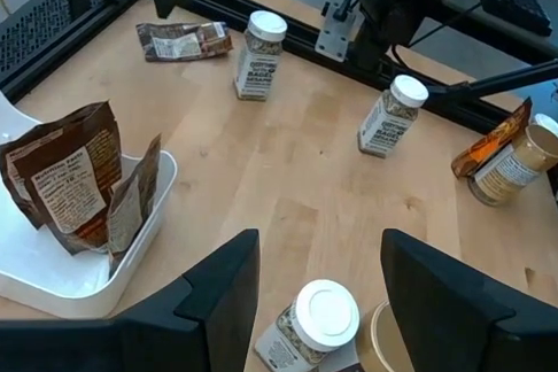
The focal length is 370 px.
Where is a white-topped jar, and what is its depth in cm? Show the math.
Pixel: (314, 326)
Endpoints: (289, 305), (327, 353)
Span in pixels = sqrt((327 - 289)^2 + (353 - 305)^2) = 61 px
Real span: about 3.7 cm
Distance = focal length * real span / span in pixels = 370 * 3.7 / 61 = 22.4 cm
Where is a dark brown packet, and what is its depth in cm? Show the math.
Pixel: (82, 154)
Endpoints: (38, 210), (121, 166)
Span in pixels = sqrt((121 - 38)^2 + (210 - 166)^2) = 94 px
Real span: about 6.8 cm
Distance = focal length * real span / span in pixels = 370 * 6.8 / 94 = 26.8 cm
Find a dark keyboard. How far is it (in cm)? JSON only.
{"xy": [513, 5], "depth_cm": 79.4}
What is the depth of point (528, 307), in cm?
6.1
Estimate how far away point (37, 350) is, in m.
0.035
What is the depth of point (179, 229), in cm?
36.3
